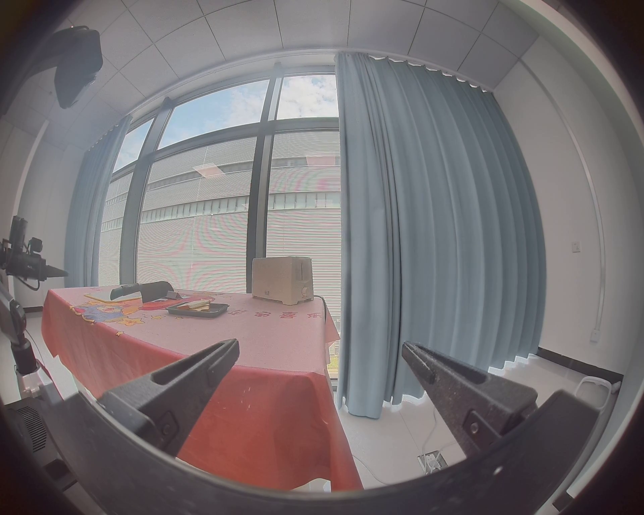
Could you figure out which of the surface at x=434, y=256 and the toaster near x=282, y=280 is farther away? The surface at x=434, y=256
please estimate depth for the surface at x=180, y=263
Give it in cm. Around 116.2 cm
Estimate depth: the surface at x=258, y=102. Give it in cm. Around 117.1 cm
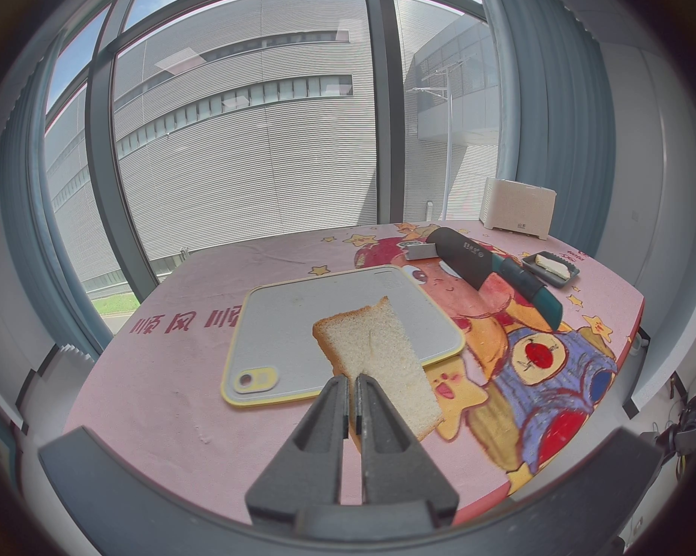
Could you figure out which of the surface at x=477, y=278 and the surface at x=476, y=417 is farther away? The surface at x=477, y=278
please estimate depth for the board near x=301, y=321
Give it in cm. Around 23.1 cm
Estimate depth: the surface at x=525, y=248. Give it in cm. Around 40.7 cm
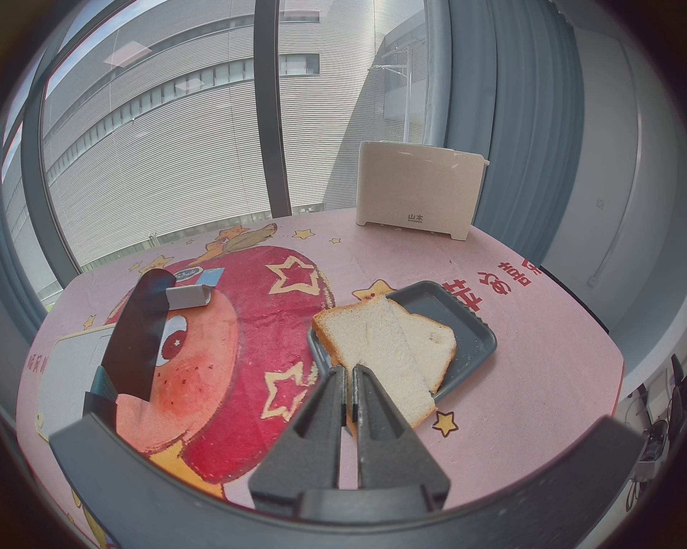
Could you figure out which of the surface at x=284, y=280 and the dark tray near x=475, y=333 is farther away? The surface at x=284, y=280
please estimate depth for the surface at x=284, y=407
Give it in cm. Around 11.7 cm
Estimate depth: the surface at x=216, y=181. Give it in cm. Around 58.1 cm
